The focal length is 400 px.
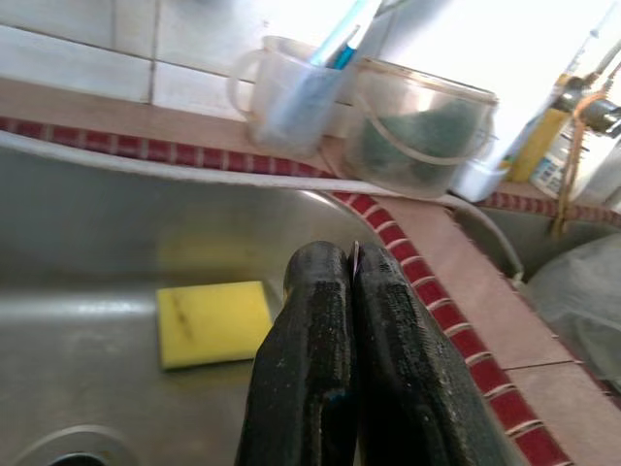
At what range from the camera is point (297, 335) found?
0.205 ft

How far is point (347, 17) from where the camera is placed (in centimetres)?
27.3

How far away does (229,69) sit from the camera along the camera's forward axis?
33.7cm

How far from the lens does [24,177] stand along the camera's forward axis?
0.822 ft

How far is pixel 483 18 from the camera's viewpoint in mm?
354

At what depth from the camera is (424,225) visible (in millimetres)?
319

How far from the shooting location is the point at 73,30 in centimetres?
28.7

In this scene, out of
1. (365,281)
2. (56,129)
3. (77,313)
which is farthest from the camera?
(77,313)

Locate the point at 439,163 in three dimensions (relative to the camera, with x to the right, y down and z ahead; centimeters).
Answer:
(10.1, -5.5, 31.0)

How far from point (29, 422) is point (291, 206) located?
240 millimetres

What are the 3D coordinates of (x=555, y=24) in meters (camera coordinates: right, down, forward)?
(0.194, -0.166, 0.307)

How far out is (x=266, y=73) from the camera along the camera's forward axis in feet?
0.985

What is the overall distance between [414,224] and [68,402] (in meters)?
0.293

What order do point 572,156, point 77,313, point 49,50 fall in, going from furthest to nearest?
point 572,156, point 77,313, point 49,50

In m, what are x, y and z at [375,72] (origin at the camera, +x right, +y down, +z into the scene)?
(0.048, -0.121, 0.292)

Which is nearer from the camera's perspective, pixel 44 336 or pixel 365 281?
pixel 365 281

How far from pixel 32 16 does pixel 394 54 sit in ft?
0.973

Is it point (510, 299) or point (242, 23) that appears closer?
point (510, 299)

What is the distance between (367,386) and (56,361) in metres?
0.324

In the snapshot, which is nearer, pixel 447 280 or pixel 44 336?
pixel 447 280

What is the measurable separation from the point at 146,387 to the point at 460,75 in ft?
1.287

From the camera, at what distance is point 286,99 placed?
0.302m

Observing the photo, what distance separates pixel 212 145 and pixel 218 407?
0.210 metres
